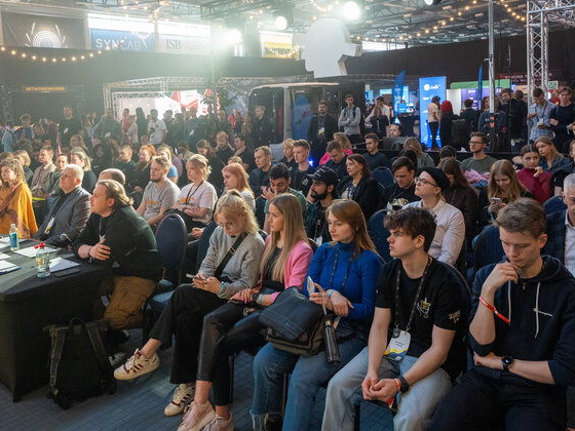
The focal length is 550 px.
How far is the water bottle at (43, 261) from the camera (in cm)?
356.3
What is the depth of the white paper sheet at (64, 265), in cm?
375.0
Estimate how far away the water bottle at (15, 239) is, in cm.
431.6
